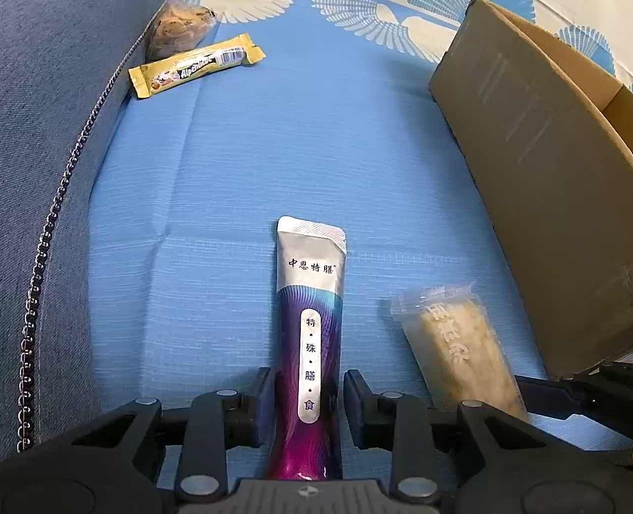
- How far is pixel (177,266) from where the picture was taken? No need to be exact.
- Approximately 19 centimeters.
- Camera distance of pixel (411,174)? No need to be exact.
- Approximately 28 centimeters.
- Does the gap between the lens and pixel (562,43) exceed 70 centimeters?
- No.
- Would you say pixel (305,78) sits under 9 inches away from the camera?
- No.
